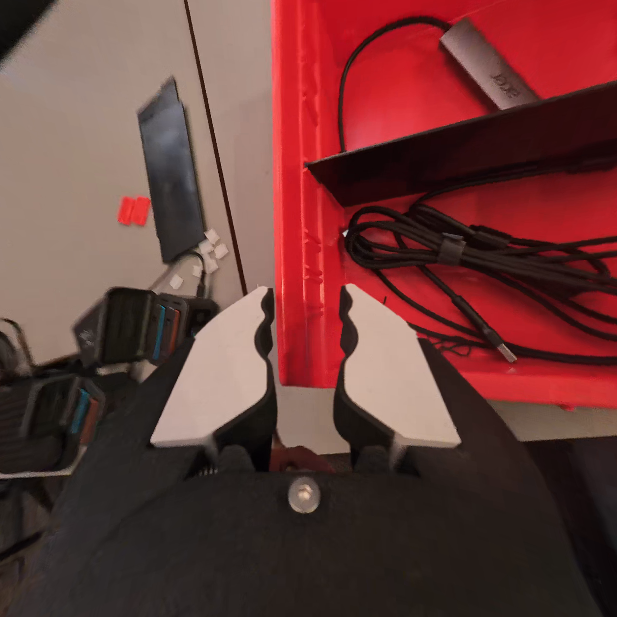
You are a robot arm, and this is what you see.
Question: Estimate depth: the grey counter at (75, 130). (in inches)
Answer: Roughly 16 inches from the viewpoint.

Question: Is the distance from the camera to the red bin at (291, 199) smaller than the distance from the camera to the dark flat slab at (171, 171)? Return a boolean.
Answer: True

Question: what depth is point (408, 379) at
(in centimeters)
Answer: It's about 8 centimeters away.

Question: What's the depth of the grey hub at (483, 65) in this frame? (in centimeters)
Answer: That's 19 centimeters.

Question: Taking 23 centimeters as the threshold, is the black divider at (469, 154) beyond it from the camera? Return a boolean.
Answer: False

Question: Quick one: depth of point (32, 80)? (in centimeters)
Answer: The camera is 47 centimeters from point (32, 80).

